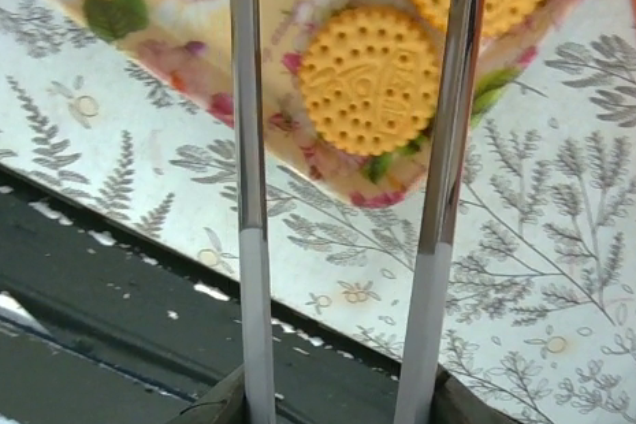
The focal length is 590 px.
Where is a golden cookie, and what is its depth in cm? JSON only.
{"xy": [369, 69], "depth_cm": 19.7}
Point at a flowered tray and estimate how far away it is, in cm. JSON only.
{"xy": [156, 7], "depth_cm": 19.7}
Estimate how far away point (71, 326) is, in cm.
26.6
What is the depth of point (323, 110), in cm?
20.4
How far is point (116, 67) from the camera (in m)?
0.21
